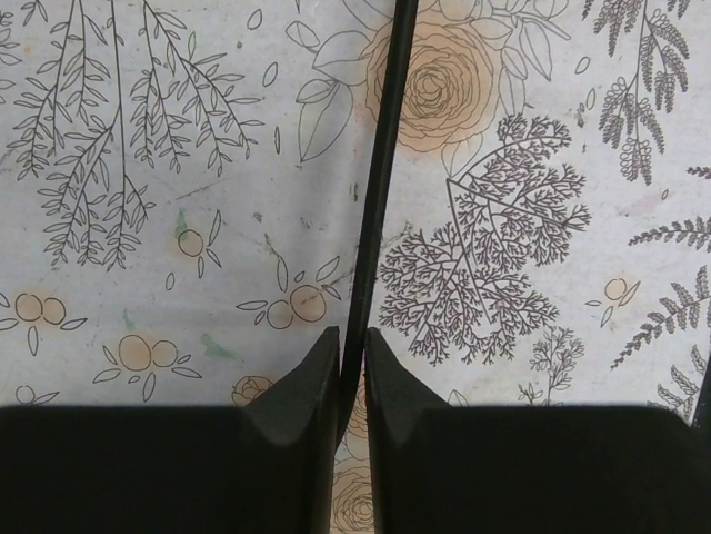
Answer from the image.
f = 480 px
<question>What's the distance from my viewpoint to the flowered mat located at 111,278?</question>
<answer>Approx. 15.5 centimeters</answer>
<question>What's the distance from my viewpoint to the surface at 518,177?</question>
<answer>Approx. 15.0 centimeters</answer>
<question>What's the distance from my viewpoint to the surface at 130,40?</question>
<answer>Approx. 14.0 centimeters</answer>
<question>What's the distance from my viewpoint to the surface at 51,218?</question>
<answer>Approx. 15.1 centimeters</answer>
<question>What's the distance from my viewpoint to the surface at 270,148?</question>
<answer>Approx. 14.7 centimeters</answer>
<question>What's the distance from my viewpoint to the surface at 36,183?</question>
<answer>Approx. 14.8 centimeters</answer>
